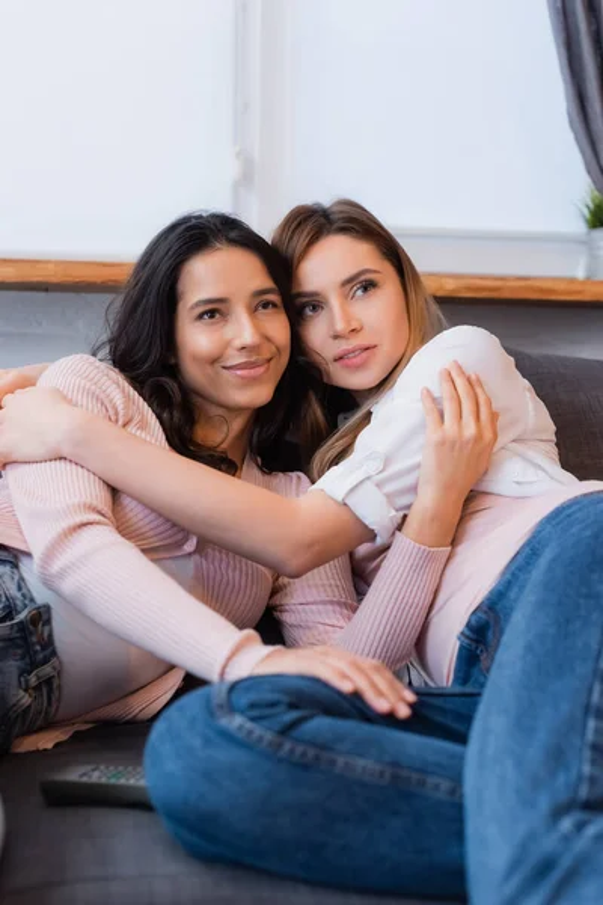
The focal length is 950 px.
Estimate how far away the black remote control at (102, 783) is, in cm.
99.6
